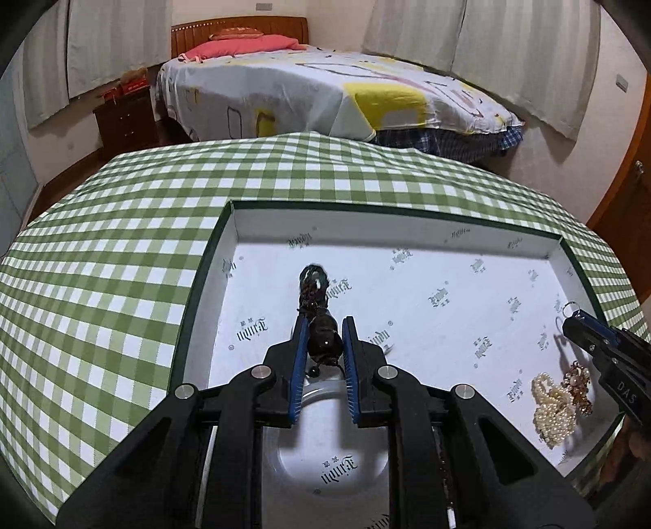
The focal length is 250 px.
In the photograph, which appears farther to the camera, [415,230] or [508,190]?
[508,190]

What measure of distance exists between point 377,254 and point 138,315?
177 millimetres

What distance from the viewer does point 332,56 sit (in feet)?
2.803

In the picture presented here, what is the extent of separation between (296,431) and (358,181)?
0.216 meters

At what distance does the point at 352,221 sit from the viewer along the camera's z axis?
0.561 ft

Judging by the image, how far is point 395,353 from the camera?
0.134 metres

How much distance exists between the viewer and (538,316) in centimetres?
15.5

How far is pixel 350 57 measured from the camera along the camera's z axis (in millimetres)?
1007

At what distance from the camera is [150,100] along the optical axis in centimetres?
117.3

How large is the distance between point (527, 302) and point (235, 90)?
0.731 metres

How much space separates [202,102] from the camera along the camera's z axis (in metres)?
0.725

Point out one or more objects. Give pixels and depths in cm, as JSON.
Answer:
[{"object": "tray", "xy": [227, 252], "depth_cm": 15.6}, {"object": "dark bead pendant", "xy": [321, 338], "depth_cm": 11.2}]

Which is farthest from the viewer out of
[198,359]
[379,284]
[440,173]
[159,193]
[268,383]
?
[440,173]

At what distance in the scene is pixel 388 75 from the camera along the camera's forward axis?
0.524 m

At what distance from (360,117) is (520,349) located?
0.367m

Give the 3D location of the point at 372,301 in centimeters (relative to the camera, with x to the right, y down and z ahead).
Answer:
(2.9, 2.5, 15.6)

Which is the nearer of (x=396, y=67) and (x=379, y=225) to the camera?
(x=379, y=225)

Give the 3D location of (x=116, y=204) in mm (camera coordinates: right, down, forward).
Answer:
(-234, -65, 202)
